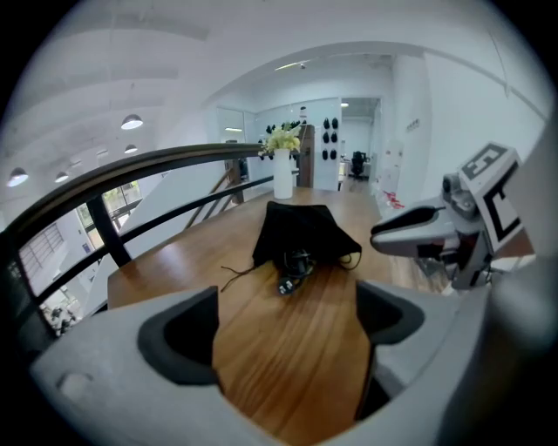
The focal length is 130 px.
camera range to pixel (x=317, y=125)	279.6cm.
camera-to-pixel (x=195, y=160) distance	45.4cm.
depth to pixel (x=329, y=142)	286.5cm.
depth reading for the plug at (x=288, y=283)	19.4cm.
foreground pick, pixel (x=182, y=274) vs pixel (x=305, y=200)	Pixel (x=182, y=274).
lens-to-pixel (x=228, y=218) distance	48.8cm.
